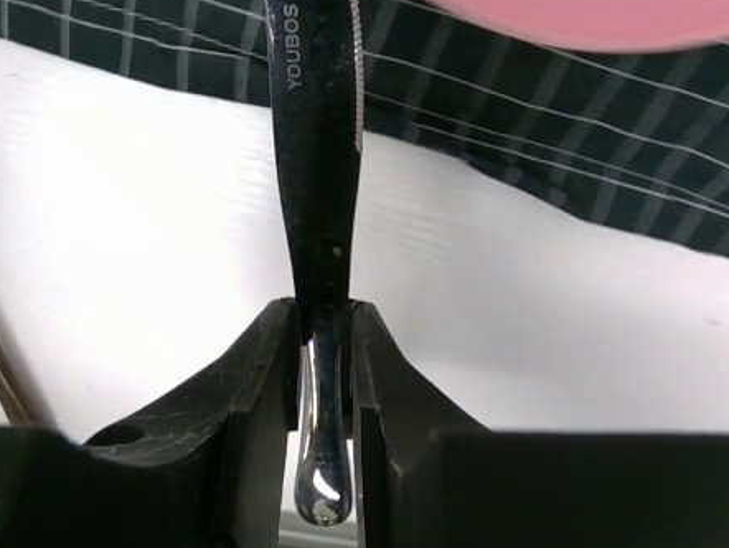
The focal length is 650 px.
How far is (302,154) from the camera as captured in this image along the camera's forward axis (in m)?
0.112

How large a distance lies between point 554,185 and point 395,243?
0.054 meters

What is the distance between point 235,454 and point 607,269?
0.602ft

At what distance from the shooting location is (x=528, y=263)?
223 mm

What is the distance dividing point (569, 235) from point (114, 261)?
154 mm

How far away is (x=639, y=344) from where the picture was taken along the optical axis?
24.4 cm

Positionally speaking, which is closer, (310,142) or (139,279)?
(310,142)

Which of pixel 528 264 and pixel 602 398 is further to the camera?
pixel 602 398

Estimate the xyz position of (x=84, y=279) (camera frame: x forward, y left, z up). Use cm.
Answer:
(22.0, 9.6, -0.2)

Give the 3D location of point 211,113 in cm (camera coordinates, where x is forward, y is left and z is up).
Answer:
(19.2, 4.6, 4.8)

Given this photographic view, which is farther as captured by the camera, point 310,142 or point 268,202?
point 268,202

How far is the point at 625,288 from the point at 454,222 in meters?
0.068

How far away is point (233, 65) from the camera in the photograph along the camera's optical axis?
18.2cm

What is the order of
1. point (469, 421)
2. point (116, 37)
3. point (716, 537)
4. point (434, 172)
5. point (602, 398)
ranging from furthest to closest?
1. point (602, 398)
2. point (434, 172)
3. point (116, 37)
4. point (469, 421)
5. point (716, 537)

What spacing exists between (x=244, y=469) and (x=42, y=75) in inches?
6.10

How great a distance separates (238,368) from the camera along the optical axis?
0.103m

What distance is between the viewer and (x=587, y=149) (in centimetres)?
19.9

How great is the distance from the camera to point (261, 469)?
0.302 ft

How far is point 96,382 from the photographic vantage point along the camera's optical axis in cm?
24.4

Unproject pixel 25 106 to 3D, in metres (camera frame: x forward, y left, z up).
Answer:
(0.188, 0.102, 0.050)

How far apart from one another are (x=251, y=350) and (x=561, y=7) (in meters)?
0.115

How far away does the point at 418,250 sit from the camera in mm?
219

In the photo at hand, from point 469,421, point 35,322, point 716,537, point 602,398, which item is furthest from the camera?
point 602,398
